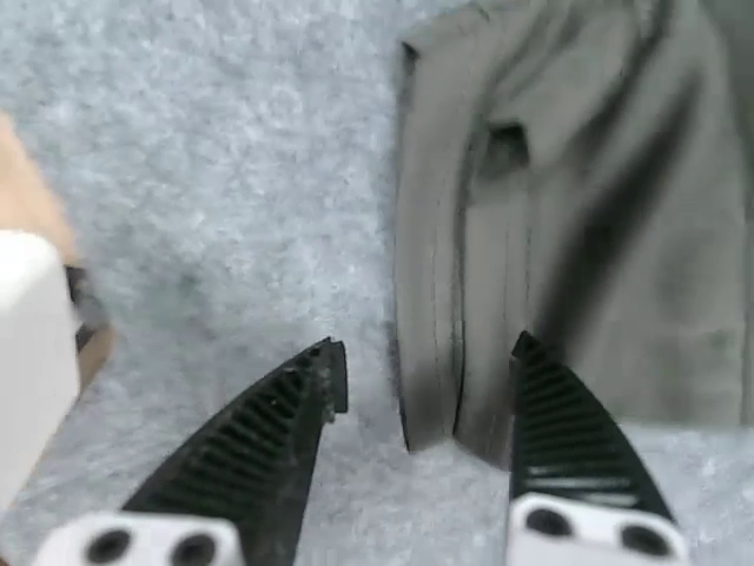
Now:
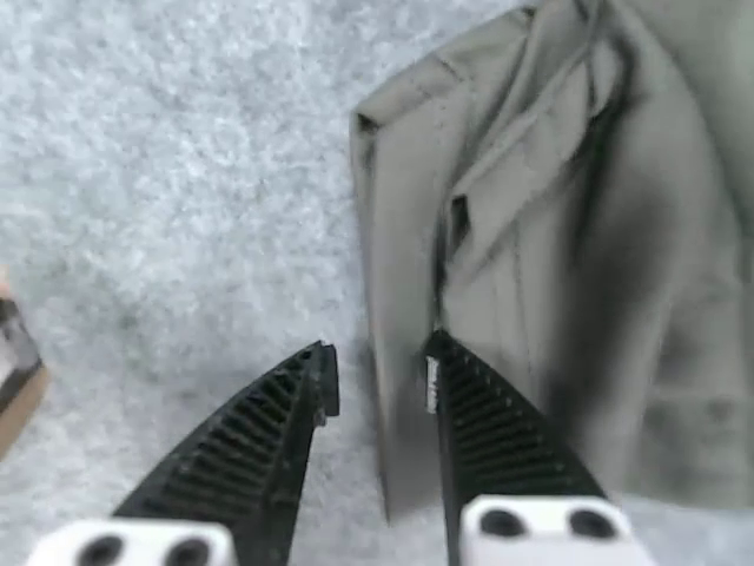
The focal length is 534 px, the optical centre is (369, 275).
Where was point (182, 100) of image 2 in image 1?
[242, 69]
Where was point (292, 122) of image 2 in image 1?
[342, 87]
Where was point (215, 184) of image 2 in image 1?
[271, 147]
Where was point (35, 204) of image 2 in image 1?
[104, 171]
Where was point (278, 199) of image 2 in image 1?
[328, 158]
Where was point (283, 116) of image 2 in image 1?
[333, 81]
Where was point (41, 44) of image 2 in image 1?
[113, 18]
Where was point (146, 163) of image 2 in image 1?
[208, 129]
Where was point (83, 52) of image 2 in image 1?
[152, 25]
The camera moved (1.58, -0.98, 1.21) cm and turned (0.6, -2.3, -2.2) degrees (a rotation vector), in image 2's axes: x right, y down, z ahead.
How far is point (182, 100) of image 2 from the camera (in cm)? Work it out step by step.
Same point in image 1: (242, 69)
Lens distortion: small
With the camera's turn undone = (242, 69) rotated by (-0.6, 2.3, 2.2) degrees = (273, 73)
Shift in x = 273 - 182 = 91 px
Pixels from centre = 273 - 369 = -96 px
Depth = (focal length * move right - pixels from centre * move ahead) / shift = (534 * 1.58 - (-96) * 1.21) / 91 = (843.72 - (-116.16)) / 91 = 959.88 / 91 = 10.5 cm
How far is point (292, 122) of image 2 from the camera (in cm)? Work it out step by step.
Same point in image 1: (342, 87)
Lens distortion: small
With the camera's turn undone = (342, 87) rotated by (-0.6, 2.3, 2.2) degrees = (371, 93)
Shift in x = 371 - 292 = 79 px
Pixels from centre = 371 - 369 = 2 px
Depth = (focal length * move right - pixels from centre * move ahead) / shift = (534 * 1.58 - 2 * 1.21) / 79 = (843.72 - 2.42) / 79 = 841.3 / 79 = 10.6 cm
